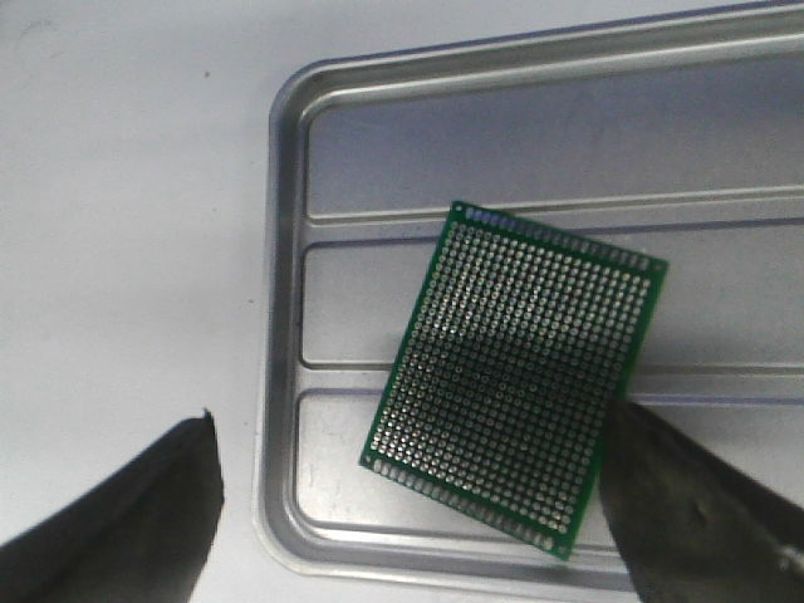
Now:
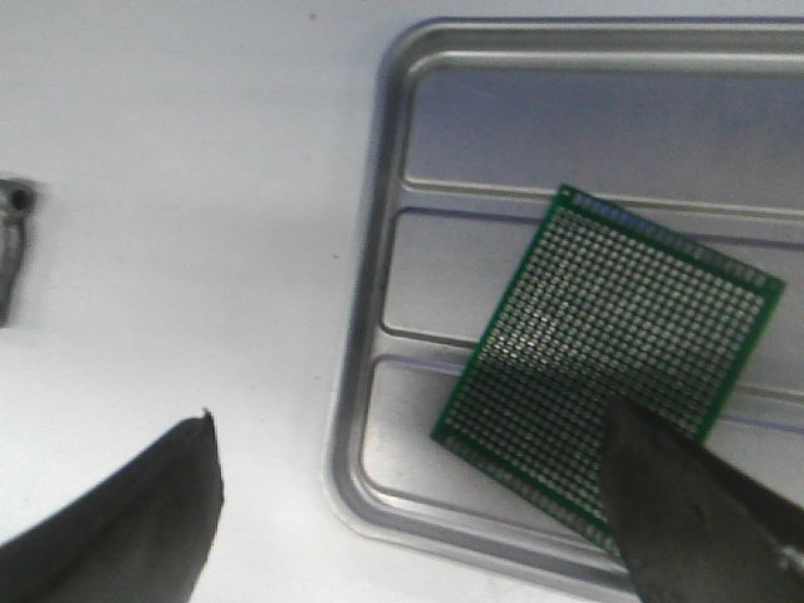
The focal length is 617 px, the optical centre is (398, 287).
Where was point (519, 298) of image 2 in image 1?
[427, 314]
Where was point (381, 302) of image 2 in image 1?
[298, 338]
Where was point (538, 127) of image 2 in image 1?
[425, 151]
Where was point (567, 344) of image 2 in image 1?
[476, 351]
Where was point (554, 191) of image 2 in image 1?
[449, 208]
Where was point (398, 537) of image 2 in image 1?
[340, 569]
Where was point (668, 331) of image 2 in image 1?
[567, 324]
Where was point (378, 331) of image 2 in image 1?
[299, 367]
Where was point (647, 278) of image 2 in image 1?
[541, 277]
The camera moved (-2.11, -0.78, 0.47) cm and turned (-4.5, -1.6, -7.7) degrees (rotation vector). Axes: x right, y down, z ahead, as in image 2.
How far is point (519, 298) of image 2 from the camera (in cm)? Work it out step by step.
Match in image 1: (427, 314)
Lens distortion: small
With the camera's turn undone = (427, 314) rotated by (4.5, 1.6, 7.7) degrees = (444, 270)
Parallax in x = 444 − 519 = -75 px
Pixels from centre = 444 − 398 = 46 px
Depth = (focal length × move right − pixels from centre × move ahead) / parallax = (617 × (-2.11) − 46 × 0.47) / (-75) = (-1301.87 − 21.62) / (-75) = -1323.49 / (-75) = 17.6 cm
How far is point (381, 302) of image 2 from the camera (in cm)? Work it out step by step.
Match in image 1: (298, 338)
Lens distortion: small
With the camera's turn undone = (298, 338) rotated by (4.5, 1.6, 7.7) degrees = (313, 277)
Parallax in x = 313 − 381 = -68 px
Pixels from centre = 313 − 398 = -85 px
Depth = (focal length × move right − pixels from centre × move ahead) / parallax = (617 × (-2.11) − (-85) × 0.47) / (-68) = (-1301.87 − (-39.95)) / (-68) = -1261.92 / (-68) = 18.6 cm
